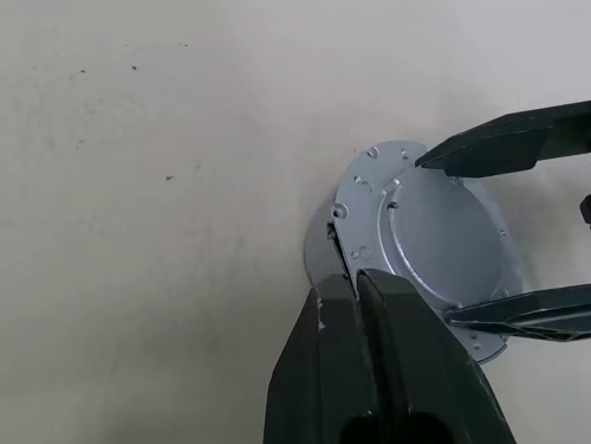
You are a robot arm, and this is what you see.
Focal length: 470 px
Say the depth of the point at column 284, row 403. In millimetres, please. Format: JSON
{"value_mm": 63}
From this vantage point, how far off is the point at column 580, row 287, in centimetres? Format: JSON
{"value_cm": 15.0}
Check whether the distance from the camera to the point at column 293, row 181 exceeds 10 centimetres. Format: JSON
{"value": true}
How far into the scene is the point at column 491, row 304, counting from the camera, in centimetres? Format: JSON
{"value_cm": 15.1}
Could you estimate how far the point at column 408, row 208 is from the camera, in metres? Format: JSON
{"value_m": 0.171}
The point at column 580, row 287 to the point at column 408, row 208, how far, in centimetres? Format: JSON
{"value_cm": 6.2}
